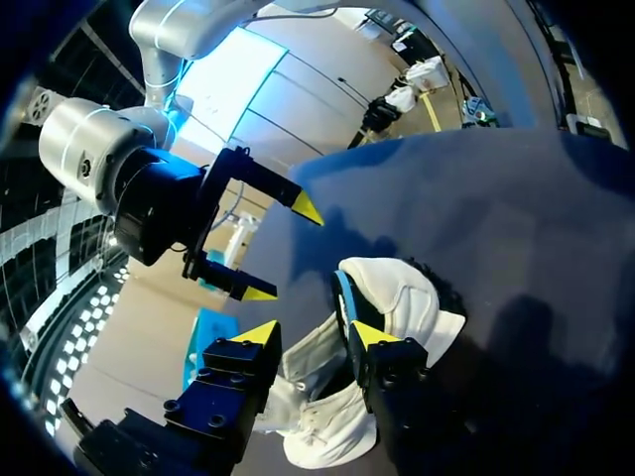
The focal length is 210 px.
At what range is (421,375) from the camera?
0.060 m

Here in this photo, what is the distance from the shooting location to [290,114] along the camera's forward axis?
1.803 meters

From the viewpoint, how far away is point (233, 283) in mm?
193

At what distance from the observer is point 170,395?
1.229 m

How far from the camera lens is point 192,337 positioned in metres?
0.634

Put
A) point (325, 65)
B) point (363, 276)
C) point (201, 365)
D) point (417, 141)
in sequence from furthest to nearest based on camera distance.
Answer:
point (325, 65) → point (201, 365) → point (417, 141) → point (363, 276)

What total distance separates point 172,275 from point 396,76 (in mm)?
3873

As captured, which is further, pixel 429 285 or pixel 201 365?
pixel 201 365

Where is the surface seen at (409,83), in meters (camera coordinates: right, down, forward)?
(1.023, -1.746, 1.639)

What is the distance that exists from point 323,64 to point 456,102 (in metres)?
1.435

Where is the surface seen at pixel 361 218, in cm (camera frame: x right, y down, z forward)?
(7.8, -4.1, 35.2)

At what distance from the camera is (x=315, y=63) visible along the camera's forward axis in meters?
1.650

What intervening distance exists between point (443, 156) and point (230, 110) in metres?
1.599

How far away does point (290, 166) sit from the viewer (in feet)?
6.737

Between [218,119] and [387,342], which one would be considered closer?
[387,342]

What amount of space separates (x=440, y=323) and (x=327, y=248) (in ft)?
0.892

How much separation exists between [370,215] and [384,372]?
295mm

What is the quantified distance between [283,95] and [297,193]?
6.831 ft

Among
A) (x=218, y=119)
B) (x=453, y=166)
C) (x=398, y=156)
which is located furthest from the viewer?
(x=218, y=119)

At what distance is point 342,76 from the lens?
70.44 inches

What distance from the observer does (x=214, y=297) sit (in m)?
2.574

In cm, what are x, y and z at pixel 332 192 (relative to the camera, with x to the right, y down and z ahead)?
(4.0, -11.7, 48.3)
